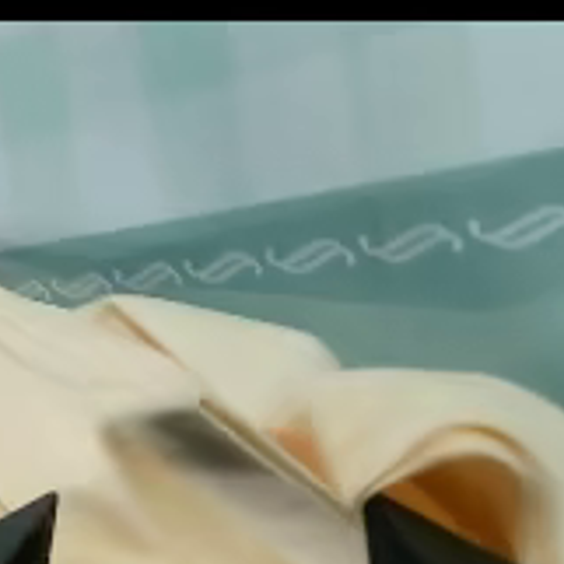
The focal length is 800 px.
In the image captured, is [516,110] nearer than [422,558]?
No

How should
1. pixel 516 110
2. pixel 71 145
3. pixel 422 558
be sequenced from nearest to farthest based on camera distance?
1. pixel 422 558
2. pixel 516 110
3. pixel 71 145

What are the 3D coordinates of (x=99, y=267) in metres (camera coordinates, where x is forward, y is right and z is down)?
(0.318, -0.073, -0.006)

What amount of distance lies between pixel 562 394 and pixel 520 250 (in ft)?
0.137

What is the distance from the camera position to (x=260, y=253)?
0.277m

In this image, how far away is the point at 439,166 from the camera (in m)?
0.242

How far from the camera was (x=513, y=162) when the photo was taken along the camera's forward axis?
0.759 feet

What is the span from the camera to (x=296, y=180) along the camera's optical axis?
0.873 ft

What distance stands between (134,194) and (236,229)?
4.8cm

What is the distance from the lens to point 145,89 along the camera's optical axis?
11.58 inches

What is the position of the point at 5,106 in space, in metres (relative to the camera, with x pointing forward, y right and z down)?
(0.337, -0.116, -0.074)

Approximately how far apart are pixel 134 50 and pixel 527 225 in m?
0.152

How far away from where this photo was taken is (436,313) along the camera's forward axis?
9.72 inches

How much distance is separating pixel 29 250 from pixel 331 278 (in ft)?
0.474

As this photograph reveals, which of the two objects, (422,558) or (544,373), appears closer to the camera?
(422,558)

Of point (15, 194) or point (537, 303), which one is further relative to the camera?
point (15, 194)

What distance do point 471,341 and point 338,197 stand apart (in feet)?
0.199

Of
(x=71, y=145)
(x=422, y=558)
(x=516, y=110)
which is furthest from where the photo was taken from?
(x=71, y=145)

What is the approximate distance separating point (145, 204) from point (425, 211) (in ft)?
0.356

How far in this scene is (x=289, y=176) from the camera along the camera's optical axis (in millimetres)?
267

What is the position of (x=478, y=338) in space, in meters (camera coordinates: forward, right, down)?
(0.241, 0.057, 0.017)

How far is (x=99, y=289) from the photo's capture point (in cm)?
31.9

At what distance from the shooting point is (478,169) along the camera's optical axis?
236mm
